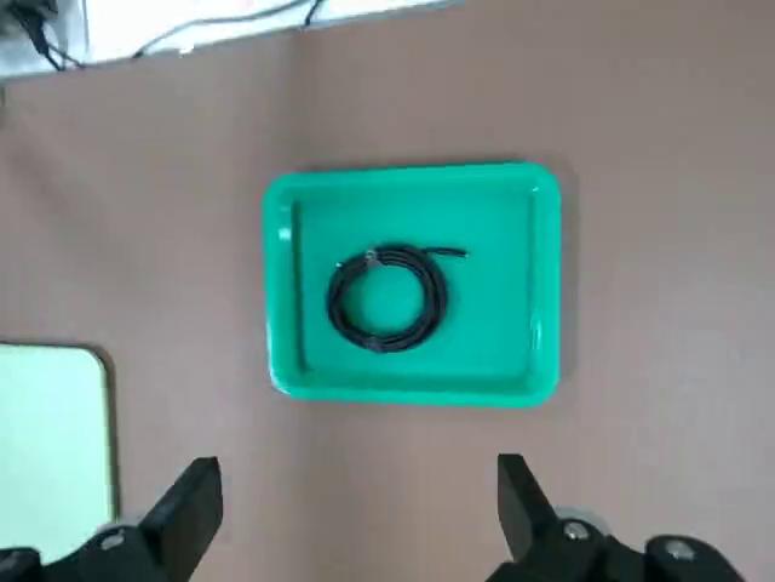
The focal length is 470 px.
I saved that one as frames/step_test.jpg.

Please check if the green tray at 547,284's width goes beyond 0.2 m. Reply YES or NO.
YES.
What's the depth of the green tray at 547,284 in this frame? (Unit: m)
0.509 m.
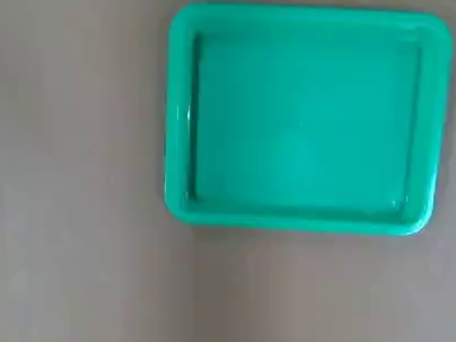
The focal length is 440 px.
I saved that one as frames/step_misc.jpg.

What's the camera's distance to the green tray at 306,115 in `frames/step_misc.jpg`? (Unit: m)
0.551 m.
